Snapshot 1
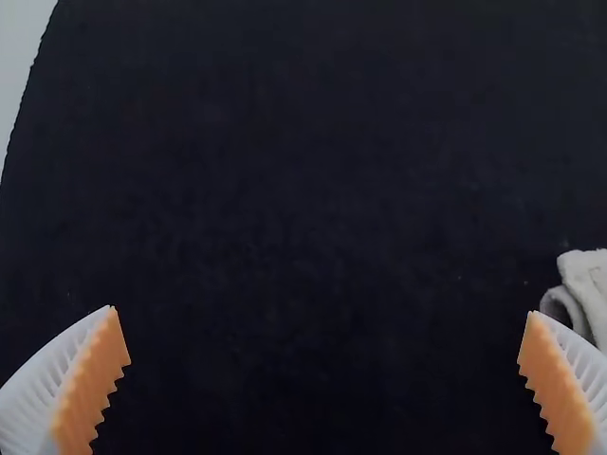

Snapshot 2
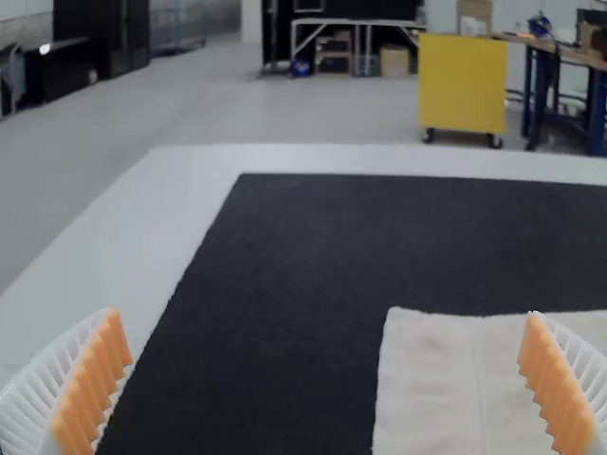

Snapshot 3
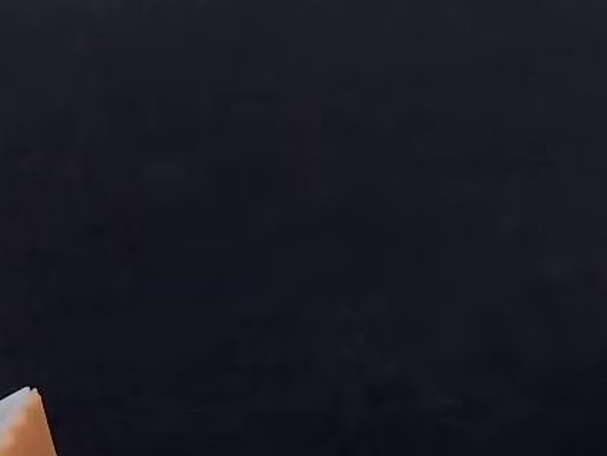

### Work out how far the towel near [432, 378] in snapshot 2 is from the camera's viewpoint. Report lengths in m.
0.415 m

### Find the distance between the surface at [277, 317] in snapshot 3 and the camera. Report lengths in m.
0.246 m

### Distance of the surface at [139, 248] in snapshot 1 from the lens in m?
0.220 m

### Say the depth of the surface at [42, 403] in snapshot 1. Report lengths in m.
0.084 m

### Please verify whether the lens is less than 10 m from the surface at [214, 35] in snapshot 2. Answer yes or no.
yes

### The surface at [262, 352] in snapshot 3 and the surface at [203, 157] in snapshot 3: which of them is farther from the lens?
the surface at [203, 157] in snapshot 3

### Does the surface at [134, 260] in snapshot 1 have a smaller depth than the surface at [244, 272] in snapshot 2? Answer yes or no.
yes

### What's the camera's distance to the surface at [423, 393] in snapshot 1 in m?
0.197 m

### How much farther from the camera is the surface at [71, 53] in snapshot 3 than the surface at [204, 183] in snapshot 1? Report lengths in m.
0.100 m

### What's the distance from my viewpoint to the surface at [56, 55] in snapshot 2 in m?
4.534 m

